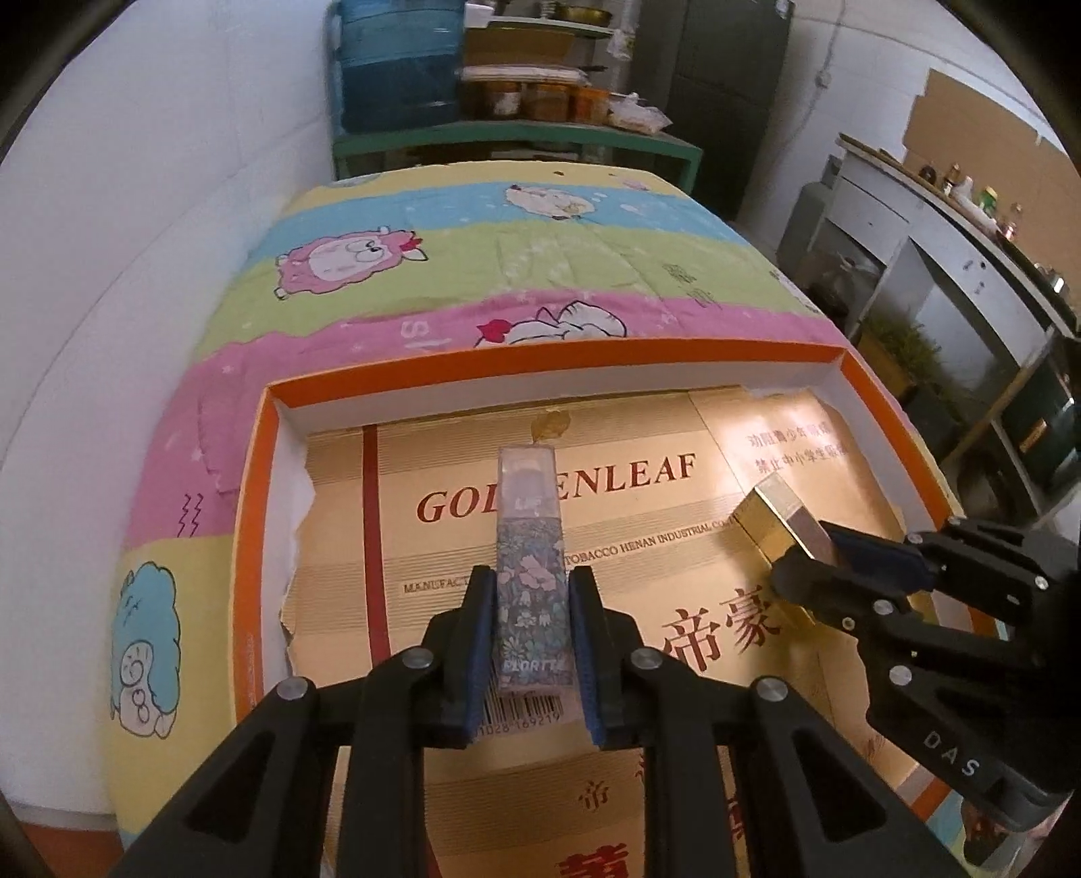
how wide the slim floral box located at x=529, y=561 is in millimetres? approximately 19 mm
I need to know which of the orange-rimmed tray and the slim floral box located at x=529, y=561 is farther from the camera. the orange-rimmed tray
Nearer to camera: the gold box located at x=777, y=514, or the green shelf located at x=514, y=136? the gold box
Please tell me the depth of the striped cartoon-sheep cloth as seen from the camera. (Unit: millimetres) approximately 246 mm
